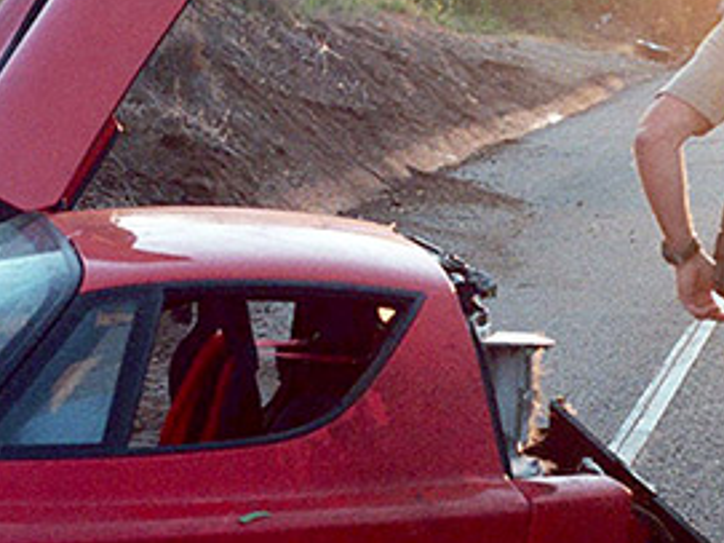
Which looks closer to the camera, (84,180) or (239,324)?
(239,324)

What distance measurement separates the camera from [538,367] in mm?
4779

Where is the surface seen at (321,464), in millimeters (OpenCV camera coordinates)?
(-86, 412, 3971)

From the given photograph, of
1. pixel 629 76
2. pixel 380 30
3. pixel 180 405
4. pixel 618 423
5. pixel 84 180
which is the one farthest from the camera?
pixel 629 76

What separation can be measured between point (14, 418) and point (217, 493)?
448mm

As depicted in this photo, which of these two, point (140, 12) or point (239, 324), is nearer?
point (239, 324)

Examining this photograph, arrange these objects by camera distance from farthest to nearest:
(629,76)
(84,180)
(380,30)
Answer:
1. (629,76)
2. (380,30)
3. (84,180)

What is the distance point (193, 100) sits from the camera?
1483 cm

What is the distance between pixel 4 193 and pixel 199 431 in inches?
44.8

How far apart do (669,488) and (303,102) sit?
9.81 meters

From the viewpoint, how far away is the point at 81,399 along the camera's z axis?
3.86 metres

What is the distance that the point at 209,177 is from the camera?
13.1 meters

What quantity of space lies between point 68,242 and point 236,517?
0.90 metres

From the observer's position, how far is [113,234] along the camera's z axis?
14.5 ft

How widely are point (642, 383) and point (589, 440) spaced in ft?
11.8

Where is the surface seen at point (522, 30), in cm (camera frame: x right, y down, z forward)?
(288, -433, 3419)

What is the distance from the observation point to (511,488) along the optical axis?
4114 millimetres

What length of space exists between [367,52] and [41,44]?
14.8m

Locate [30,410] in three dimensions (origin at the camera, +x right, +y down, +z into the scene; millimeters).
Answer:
(-685, 286, 3810)

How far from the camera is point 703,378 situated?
29.7 feet

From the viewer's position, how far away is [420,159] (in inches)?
684

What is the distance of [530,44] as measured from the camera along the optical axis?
30.5 meters

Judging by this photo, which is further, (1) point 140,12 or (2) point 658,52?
(2) point 658,52
